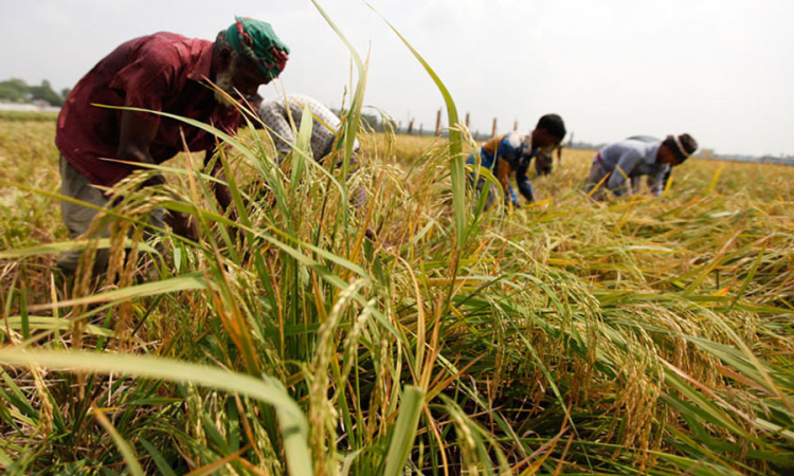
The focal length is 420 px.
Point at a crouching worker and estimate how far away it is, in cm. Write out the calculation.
Position in the image: (146, 132)
Endpoints: (61, 204), (263, 22)
Span in pixels = √((263 - 61)² + (204 - 22)²) = 272 px
Physical span ≈ 86.9 cm
Distance = focal length × physical span / span in pixels = 420 × 86.9 / 272 = 134.2 cm
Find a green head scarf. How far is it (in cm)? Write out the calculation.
Position in the image: (258, 44)
Endpoints: (232, 23), (283, 67)
Span in pixels = √((283 - 232)² + (67 - 23)²) = 67 px
Physical span ≈ 20.7 cm
Distance = focal length × physical span / span in pixels = 420 × 20.7 / 67 = 129.8 cm
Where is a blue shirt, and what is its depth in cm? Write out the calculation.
Position in the image: (509, 157)
Endpoints: (498, 136), (529, 200)
Span in pixels = √((529 - 498)² + (200 - 136)²) = 71 px
Physical span ≈ 48.1 cm
Distance = focal length × physical span / span in pixels = 420 × 48.1 / 71 = 284.5 cm
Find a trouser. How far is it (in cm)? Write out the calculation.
Position in the image: (87, 217)
Endpoints: (61, 156), (104, 271)
Span in pixels = √((104 - 61)² + (271 - 156)²) = 123 px
Physical span ≈ 43.4 cm
Distance = focal length × physical span / span in pixels = 420 × 43.4 / 123 = 148.2 cm
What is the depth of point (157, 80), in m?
1.238
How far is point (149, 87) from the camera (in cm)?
123.1
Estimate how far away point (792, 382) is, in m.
0.820
